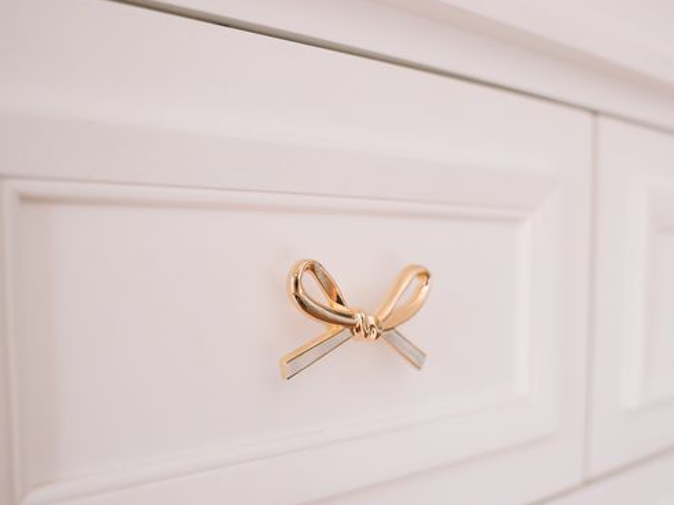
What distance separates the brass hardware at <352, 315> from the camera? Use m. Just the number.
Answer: 0.230
